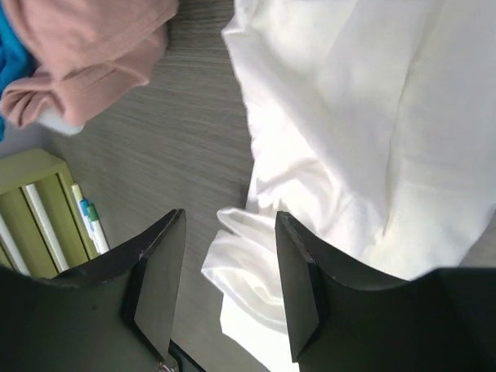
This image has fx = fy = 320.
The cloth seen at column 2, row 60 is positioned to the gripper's left.
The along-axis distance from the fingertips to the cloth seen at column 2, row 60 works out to 6.2 in.
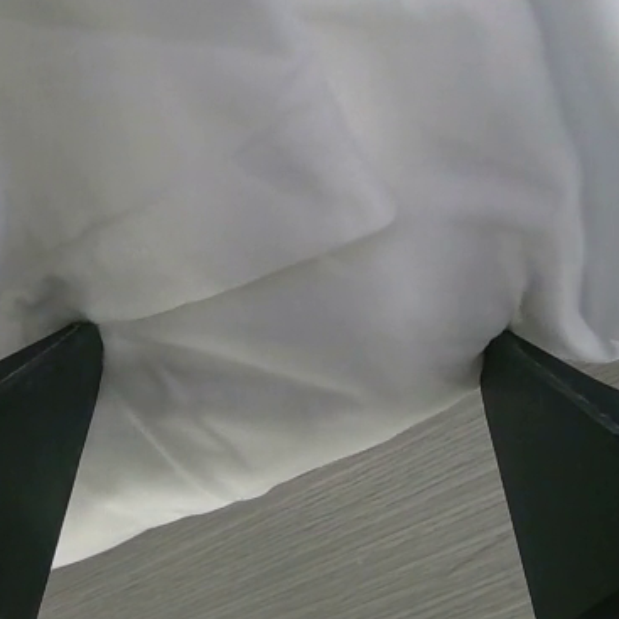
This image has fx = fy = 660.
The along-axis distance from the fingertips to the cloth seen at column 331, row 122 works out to 0.8 in.
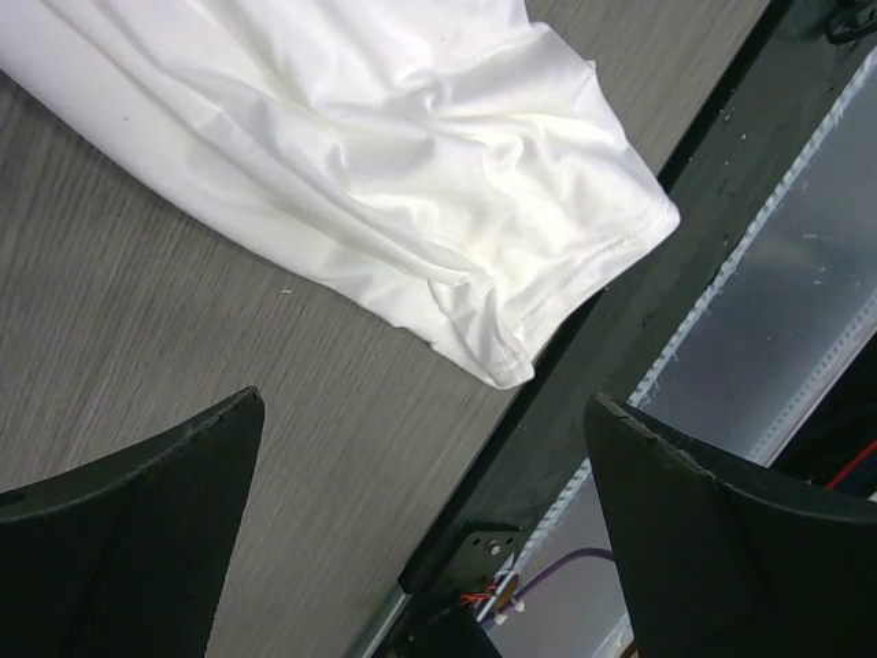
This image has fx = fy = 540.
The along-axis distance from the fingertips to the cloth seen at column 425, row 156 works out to 4.0 in.
